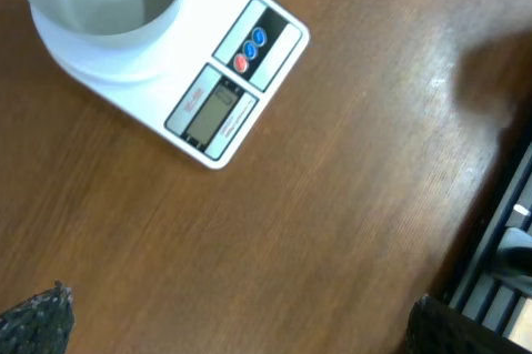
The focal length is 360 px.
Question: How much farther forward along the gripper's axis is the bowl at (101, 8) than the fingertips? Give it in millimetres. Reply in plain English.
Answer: To be level with the bowl at (101, 8), the gripper must still advance 252mm.

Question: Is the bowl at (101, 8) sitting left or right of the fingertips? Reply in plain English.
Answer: The lateral correction needed for the bowl at (101, 8) is to the left.

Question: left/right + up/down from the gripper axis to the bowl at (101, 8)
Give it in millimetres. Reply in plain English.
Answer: The sideways and vertical offset from the gripper's axis to the bowl at (101, 8) is 117mm left and 74mm up.

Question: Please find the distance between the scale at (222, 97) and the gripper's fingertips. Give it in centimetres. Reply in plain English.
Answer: The separation between the fingertips and the scale at (222, 97) measures 24.4cm.

